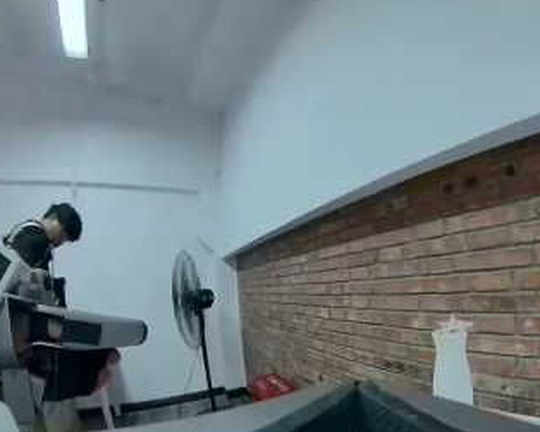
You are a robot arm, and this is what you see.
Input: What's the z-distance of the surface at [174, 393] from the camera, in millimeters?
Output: 2226 mm.
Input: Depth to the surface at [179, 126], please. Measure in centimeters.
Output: 295.3 cm.
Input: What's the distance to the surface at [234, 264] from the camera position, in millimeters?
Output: 2681 mm.
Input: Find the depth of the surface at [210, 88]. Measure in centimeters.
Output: 282.6 cm.
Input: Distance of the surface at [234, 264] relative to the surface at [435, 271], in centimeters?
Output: 221.9 cm.
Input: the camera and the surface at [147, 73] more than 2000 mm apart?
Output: Yes.
